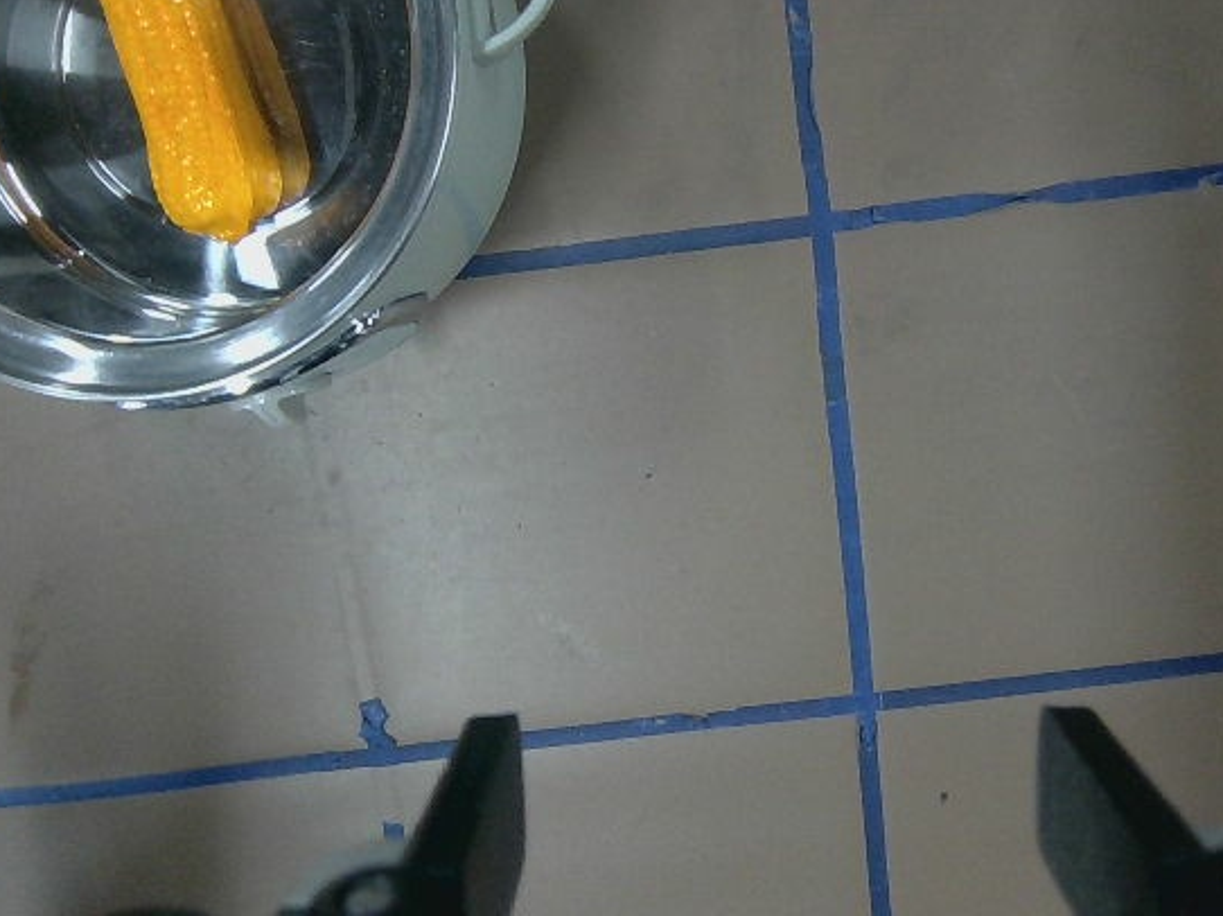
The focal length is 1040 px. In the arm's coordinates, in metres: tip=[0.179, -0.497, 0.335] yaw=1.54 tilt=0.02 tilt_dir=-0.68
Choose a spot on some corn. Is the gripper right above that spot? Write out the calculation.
Corn: pixel (208, 136)
Going straight down, the gripper lands at: (735, 418)
Error right in the picture ≈ -0.196 m
Error up in the picture ≈ 0.124 m
Picture right, in the arm's axes = (cos(yaw), sin(yaw)) = (cos(1.54), sin(1.54)) = (0.031, 1.000)
Picture up, in the arm's axes = (-sin(yaw), cos(yaw)) = (-1.000, 0.031)
Move = error right × picture right + error up × picture up = -0.196 × (0.031, 1.000) + 0.124 × (-1.000, 0.031) = (-0.130, -0.192) m
Target = tip + move = (0.179, -0.497) + (-0.130, -0.192) = (0.049, -0.689) m
Length of the move = √((-0.130)² + (-0.192)²) = 0.232 m
Lined up (within 0.02 m)? 0.232 ≥ 0.02, so no
